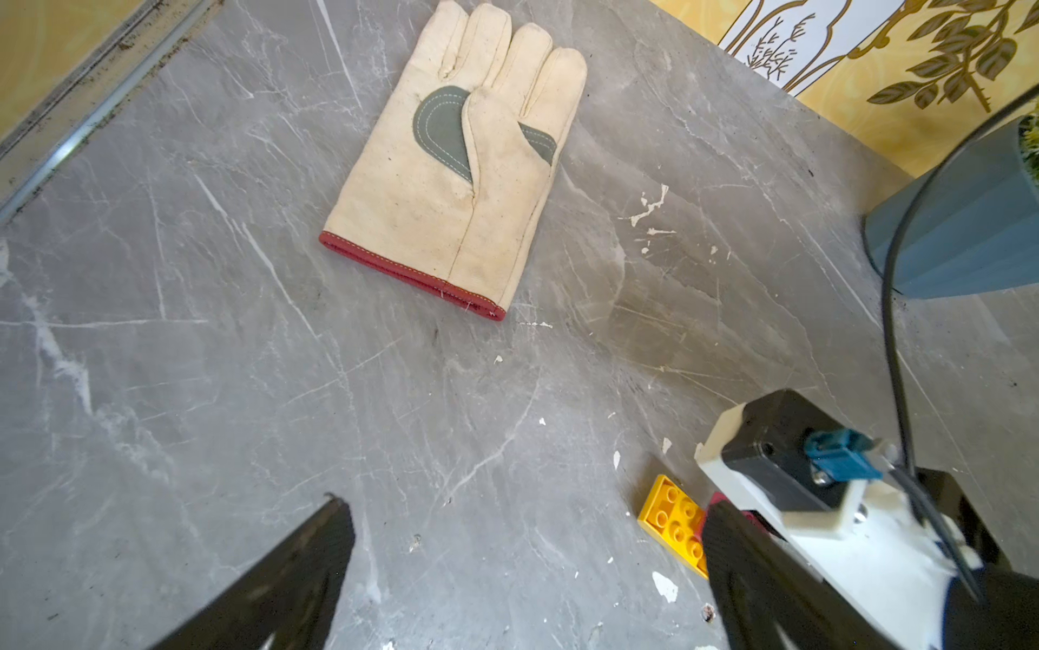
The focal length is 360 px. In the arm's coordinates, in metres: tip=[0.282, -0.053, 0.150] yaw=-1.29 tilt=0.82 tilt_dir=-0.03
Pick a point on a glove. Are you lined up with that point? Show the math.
Glove: at (450, 170)
Going straight down, the gripper lands at: (453, 471)
Error right in the image ~ -0.014 m
Error up in the image ~ 0.193 m
Image right, in the arm's axes = (cos(yaw), sin(yaw)) = (cos(-1.29), sin(-1.29)) = (0.277, -0.961)
Image up, in the arm's axes = (-sin(yaw), cos(yaw)) = (0.961, 0.277)
Move = error right * image right + error up * image up = -0.014 * (0.277, -0.961) + 0.193 * (0.961, 0.277) = (0.182, 0.067) m
Goal = tip + move = (0.282, -0.053) + (0.182, 0.067) = (0.464, 0.014) m
Distance to move = sqrt(0.182**2 + 0.067**2) = 0.194 m
Lined up (within 0.02 m)? 0.194 >= 0.02, so no
